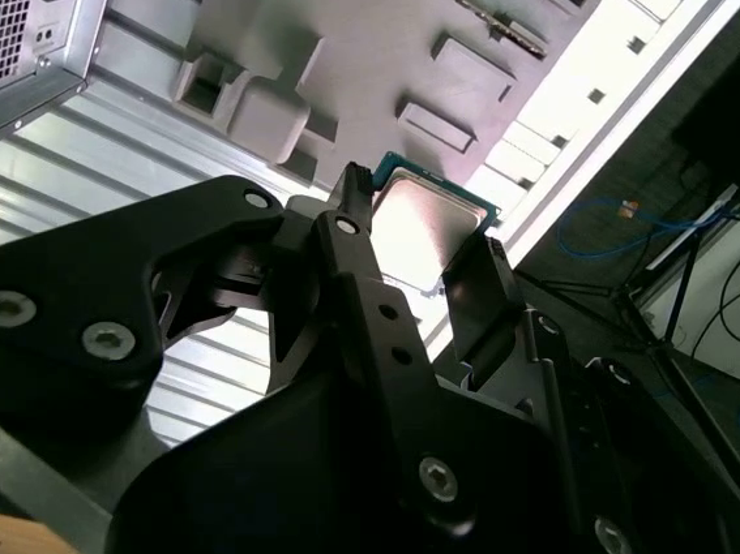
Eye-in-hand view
(1) How far is the point at (x=235, y=7) to the cpu at (x=436, y=218)? No need to be exact.
Solution: 0.26 metres.
(2) how about the cpu at (x=436, y=218), is it farther than 0.08 metres from the camera
Solution: Yes.
(3) Depth of the point at (x=129, y=16) from the viewer? No need to be exact.
Solution: 0.33 metres.
(4) How far does the camera sit from the point at (x=462, y=73)? No need to be exact.
Solution: 0.34 metres.
